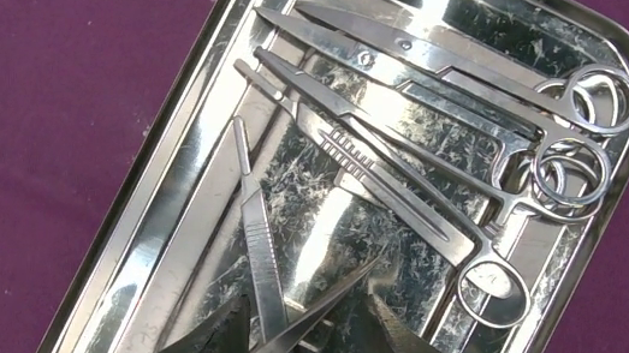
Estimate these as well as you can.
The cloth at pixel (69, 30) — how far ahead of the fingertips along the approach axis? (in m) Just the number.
0.103
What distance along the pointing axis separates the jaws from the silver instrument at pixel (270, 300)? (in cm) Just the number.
1.8
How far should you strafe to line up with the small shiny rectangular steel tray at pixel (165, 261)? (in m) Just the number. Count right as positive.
-0.057
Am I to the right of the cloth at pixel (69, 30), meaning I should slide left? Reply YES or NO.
YES
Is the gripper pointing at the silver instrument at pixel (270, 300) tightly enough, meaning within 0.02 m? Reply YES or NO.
NO
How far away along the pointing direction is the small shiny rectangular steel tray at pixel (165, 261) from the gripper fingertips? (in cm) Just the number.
3.1
